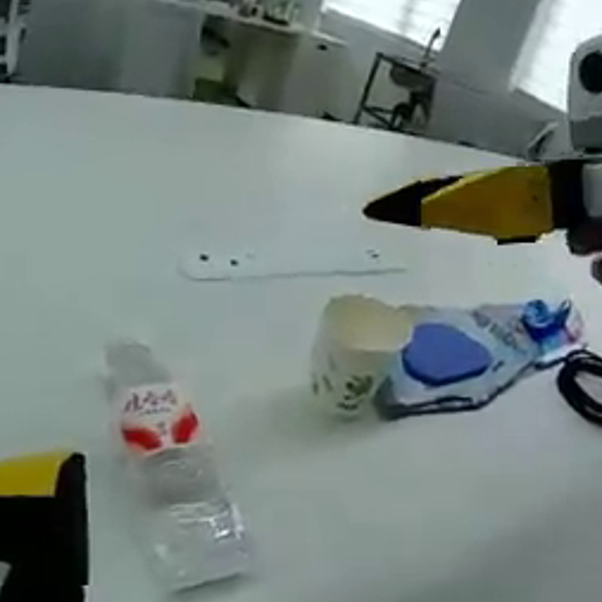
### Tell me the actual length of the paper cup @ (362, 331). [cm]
9.7 centimeters.

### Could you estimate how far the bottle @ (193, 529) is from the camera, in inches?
8.5 inches.

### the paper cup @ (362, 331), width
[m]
0.059 meters.

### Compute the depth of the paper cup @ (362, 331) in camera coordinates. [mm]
361 millimeters.

